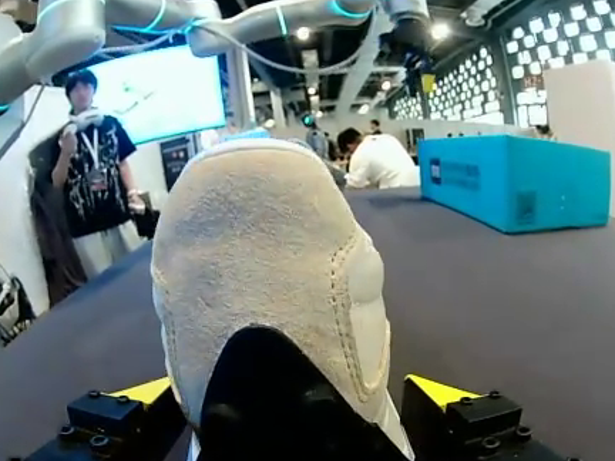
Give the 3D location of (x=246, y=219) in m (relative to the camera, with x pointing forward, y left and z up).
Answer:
(0.072, 0.015, 0.003)

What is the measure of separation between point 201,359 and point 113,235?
1.60 metres

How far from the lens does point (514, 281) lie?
0.758 feet

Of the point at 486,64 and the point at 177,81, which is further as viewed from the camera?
the point at 486,64

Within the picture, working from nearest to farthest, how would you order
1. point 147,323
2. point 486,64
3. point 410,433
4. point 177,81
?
1. point 410,433
2. point 147,323
3. point 177,81
4. point 486,64

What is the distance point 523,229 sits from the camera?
360 mm

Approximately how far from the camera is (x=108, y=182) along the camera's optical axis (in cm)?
131.4

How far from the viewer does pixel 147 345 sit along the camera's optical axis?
20.0 centimetres

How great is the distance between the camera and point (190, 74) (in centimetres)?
169.9

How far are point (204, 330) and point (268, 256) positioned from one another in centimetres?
2.5

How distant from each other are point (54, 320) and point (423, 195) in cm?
74.5

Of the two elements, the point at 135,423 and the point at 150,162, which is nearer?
the point at 135,423

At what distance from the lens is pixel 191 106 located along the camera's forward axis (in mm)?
1756

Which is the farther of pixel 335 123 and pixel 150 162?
pixel 335 123

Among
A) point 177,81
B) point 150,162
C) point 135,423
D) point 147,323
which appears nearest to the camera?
point 135,423

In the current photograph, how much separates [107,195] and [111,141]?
1.014ft

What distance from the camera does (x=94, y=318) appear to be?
0.828 feet

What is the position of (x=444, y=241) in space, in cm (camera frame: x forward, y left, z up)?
(36.6, -18.1, -1.0)

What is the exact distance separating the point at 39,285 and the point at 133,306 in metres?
2.97

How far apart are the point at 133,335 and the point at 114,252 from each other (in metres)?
1.42

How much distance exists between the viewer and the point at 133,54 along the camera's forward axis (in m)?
1.50

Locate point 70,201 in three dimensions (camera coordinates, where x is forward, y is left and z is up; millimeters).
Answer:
(1186, 1207, 199)

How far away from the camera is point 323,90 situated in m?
7.09
